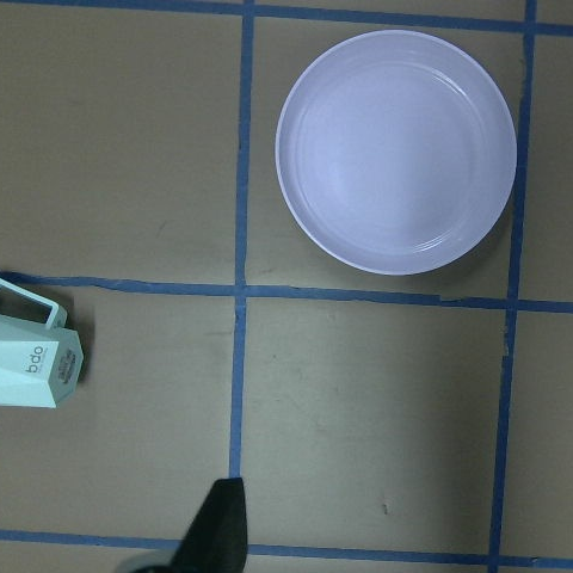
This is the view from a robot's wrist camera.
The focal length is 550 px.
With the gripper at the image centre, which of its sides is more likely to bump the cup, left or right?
left
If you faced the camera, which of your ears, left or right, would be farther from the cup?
left
